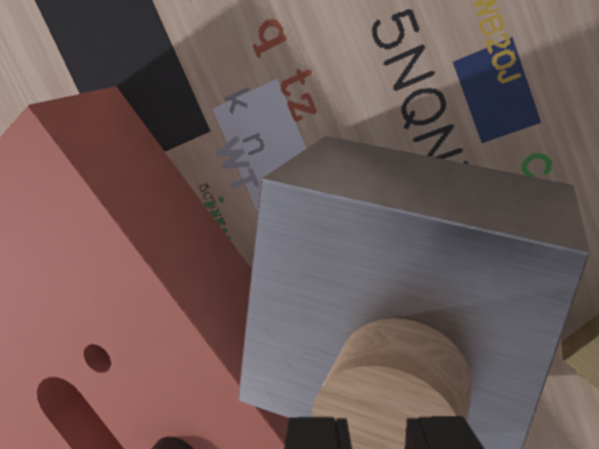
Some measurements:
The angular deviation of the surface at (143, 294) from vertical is 90°.
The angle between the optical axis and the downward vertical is 27°.
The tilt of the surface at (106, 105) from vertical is 0°.
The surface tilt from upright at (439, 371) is 0°.
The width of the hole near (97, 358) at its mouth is 0.013 m.
